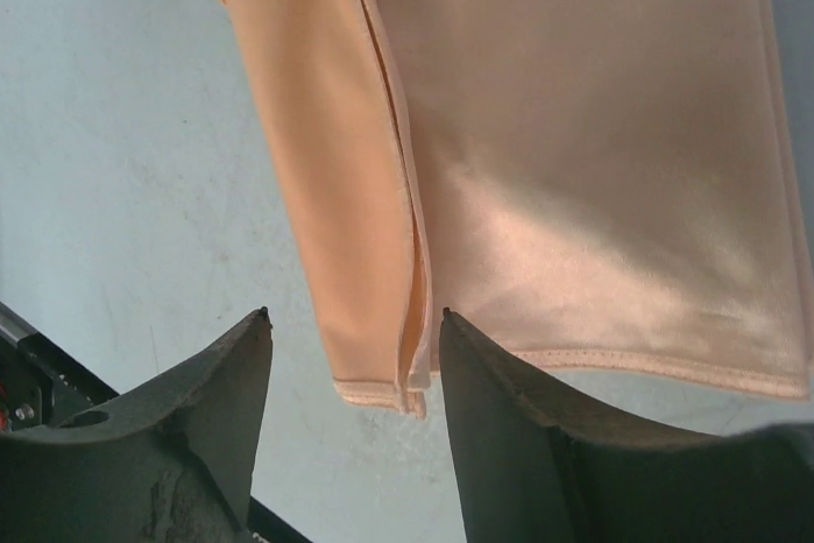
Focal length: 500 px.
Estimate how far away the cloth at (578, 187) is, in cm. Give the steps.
True size ≈ 17.0 cm
Edges: (285, 200), (795, 178)
Size in pixels = √((795 - 285)² + (200 - 178)²) = 510 px
Distance from the camera = focal length × true size / size in pixels = 500 × 17.0 / 510 = 16.7 cm
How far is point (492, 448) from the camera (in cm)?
9.4
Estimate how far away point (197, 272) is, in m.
0.272
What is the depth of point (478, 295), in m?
0.199
